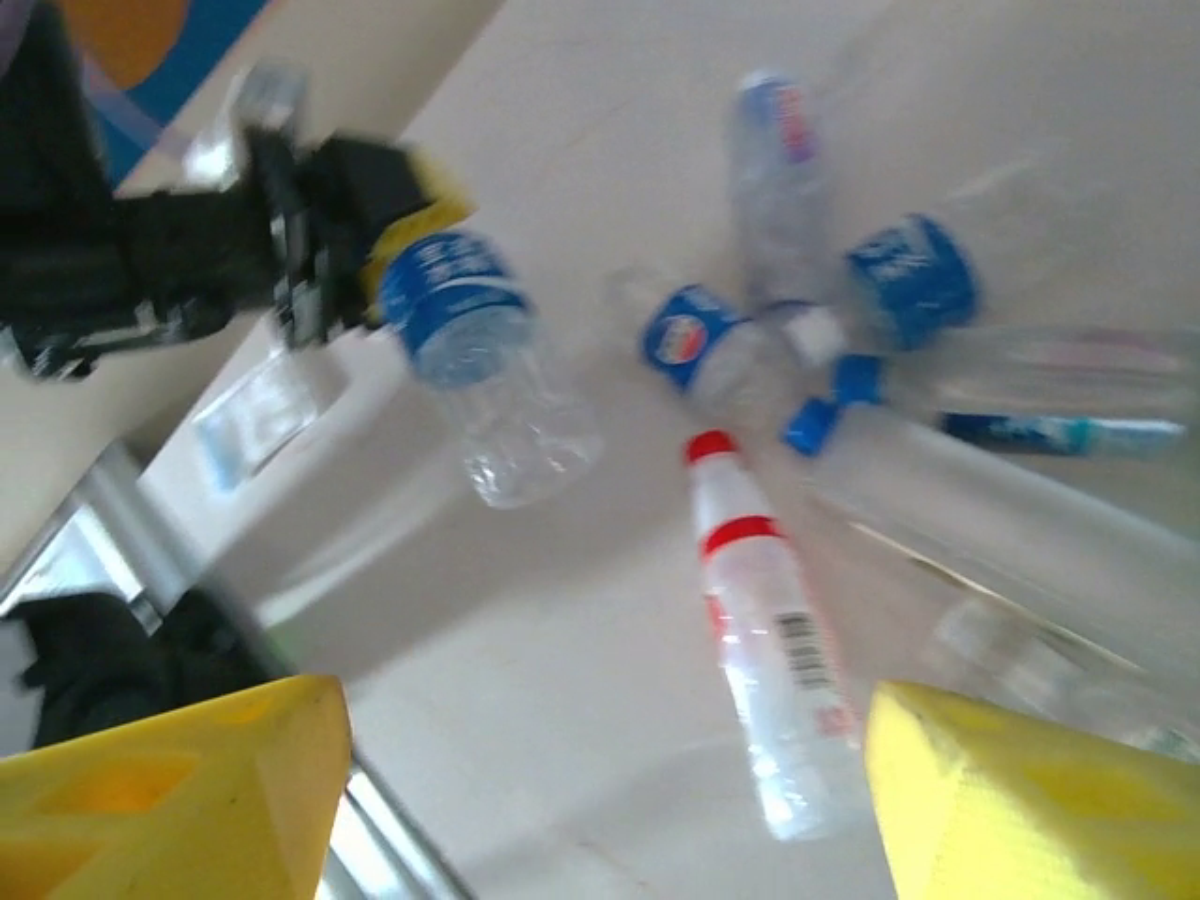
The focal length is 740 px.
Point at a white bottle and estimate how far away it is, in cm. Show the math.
Pixel: (773, 638)
Opposite edges: (717, 431), (828, 833)
Size in the image = sqrt((828 - 717)^2 + (833 - 431)^2) = 417 px
Physical size: about 20.1 cm
Depth = focal length * physical size / size in the image = 740 * 20.1 / 417 = 35.7 cm
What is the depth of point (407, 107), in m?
0.722
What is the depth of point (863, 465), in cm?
34.6
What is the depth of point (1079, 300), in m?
0.379
